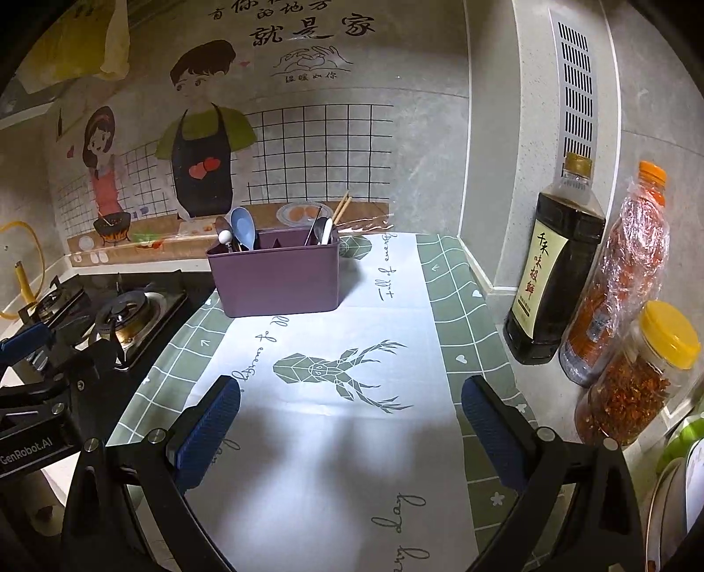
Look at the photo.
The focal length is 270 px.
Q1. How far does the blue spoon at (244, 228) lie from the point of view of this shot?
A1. Roughly 38.2cm.

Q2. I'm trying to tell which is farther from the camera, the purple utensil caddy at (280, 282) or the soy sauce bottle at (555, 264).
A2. the purple utensil caddy

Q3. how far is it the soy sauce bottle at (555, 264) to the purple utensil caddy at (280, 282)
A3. Somewhere around 34.6cm.

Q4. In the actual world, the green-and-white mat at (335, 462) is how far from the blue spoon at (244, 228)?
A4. Close to 34.0cm.

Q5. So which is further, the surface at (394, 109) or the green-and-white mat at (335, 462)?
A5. The surface at (394, 109).

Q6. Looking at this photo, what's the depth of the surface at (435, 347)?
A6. 33.7cm or so.

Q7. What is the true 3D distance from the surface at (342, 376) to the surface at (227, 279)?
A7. Roughly 20.7cm in a straight line.

